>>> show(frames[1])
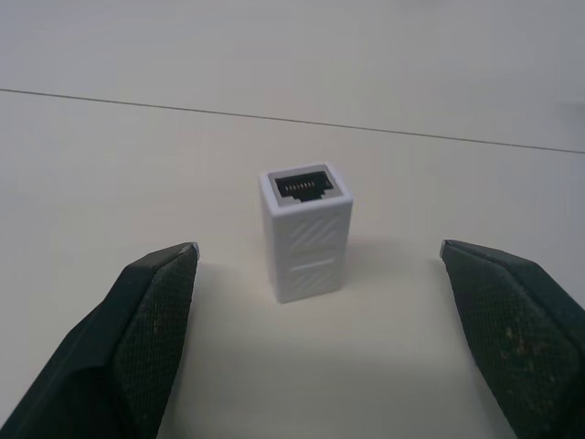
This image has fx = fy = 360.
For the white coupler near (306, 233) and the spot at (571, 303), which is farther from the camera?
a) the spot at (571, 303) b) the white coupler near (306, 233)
b) the white coupler near (306, 233)
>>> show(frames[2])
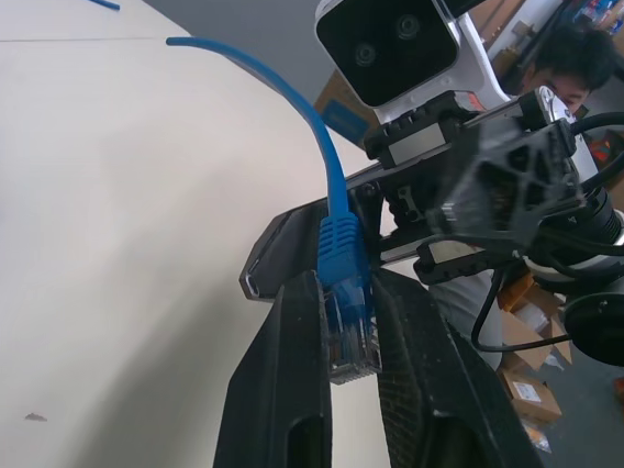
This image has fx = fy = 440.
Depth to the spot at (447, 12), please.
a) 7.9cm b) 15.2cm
b) 15.2cm
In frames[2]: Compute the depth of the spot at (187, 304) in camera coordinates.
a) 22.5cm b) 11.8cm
a) 22.5cm
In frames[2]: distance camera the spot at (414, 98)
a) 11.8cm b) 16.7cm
b) 16.7cm
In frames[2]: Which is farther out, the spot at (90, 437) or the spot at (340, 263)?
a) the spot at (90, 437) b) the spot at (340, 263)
a) the spot at (90, 437)
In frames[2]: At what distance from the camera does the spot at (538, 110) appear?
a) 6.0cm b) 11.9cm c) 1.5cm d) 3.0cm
b) 11.9cm
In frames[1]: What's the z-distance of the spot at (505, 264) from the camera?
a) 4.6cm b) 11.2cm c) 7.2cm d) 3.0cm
c) 7.2cm
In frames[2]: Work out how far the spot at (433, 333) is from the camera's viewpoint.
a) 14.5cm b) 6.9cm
b) 6.9cm
